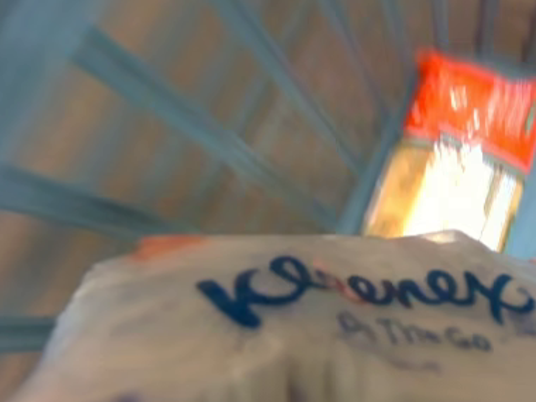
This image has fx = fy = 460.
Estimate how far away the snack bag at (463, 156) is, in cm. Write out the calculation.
Physical span ≈ 7.4 cm
Edges: (401, 136), (526, 178)
Span in the image = √((526 - 401)² + (178 - 136)²) = 132 px
Depth = focal length × physical span / span in the image = 460 × 7.4 / 132 = 25.8 cm
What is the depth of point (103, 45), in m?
0.11
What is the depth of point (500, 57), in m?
0.28
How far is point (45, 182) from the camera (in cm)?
11.3
